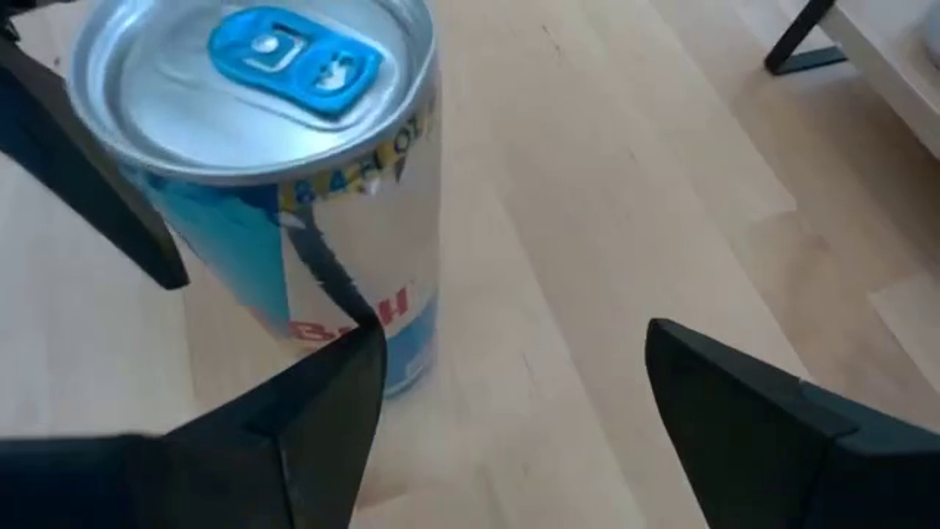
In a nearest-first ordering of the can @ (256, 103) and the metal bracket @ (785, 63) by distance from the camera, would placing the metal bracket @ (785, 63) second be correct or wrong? correct
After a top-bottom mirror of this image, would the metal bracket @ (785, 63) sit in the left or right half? right
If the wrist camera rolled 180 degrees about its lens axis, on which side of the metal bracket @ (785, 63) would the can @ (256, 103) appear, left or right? right
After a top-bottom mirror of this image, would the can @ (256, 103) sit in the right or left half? left
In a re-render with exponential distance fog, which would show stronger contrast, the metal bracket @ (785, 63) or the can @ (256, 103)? the can
